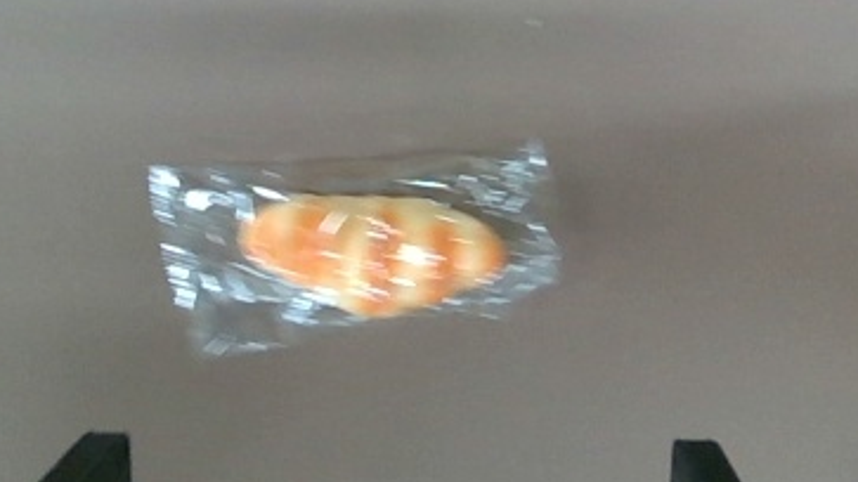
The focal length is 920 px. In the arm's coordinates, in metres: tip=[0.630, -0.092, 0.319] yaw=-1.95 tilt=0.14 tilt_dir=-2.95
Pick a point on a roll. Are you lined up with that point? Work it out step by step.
Roll: pixel (369, 253)
Going straight down, the gripper lands at: (384, 40)
Offset right in the picture ~ -0.012 m
Offset up in the picture ~ -0.100 m
Picture right, in the arm's axes = (cos(yaw), sin(yaw)) = (cos(-1.95), sin(-1.95)) = (-0.370, -0.929)
Picture up, in the arm's axes = (-sin(yaw), cos(yaw)) = (0.929, -0.370)
Move = offset right * picture right + offset up * picture up = -0.012 * (-0.370, -0.929) + (-0.100) * (0.929, -0.370) = (-0.088, 0.048) m
New position = tip + move = (0.630, -0.092) + (-0.088, 0.048) = (0.542, -0.044) m
Length of the move = sqrt((-0.088)**2 + 0.048**2) = 0.100 m
Lined up (within 0.02 m)? 0.100 >= 0.02, so no
